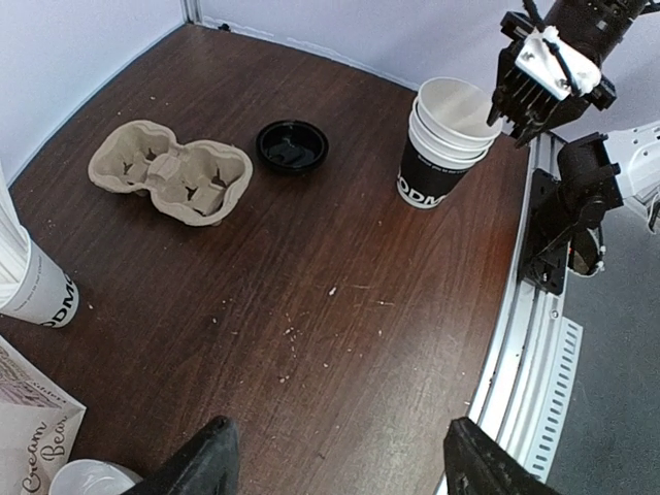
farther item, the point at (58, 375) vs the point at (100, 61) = the point at (100, 61)
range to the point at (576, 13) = 16.0 cm
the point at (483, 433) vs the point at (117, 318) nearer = the point at (483, 433)
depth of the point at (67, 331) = 30.0 cm
